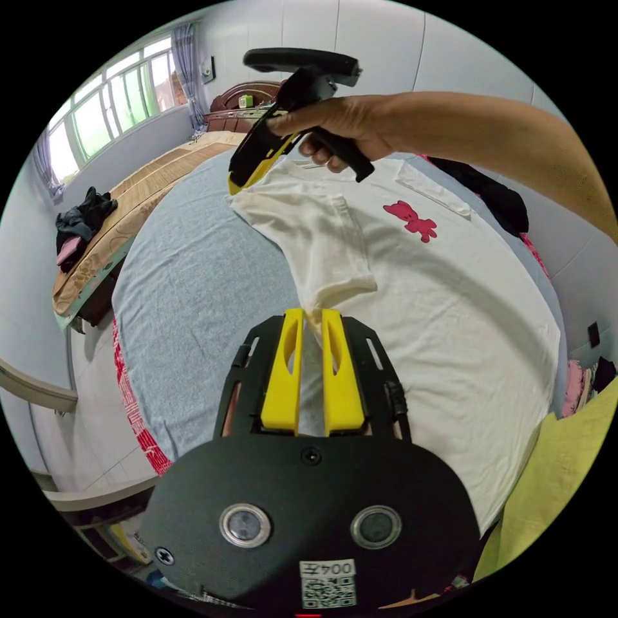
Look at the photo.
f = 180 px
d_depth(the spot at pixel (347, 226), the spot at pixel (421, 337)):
6.1 centimeters
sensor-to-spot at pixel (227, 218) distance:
27.8 centimeters
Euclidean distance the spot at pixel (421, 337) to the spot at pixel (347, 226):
19.9 centimeters
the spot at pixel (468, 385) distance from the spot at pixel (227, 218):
47.2 centimeters
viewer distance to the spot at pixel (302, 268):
22.8 centimeters
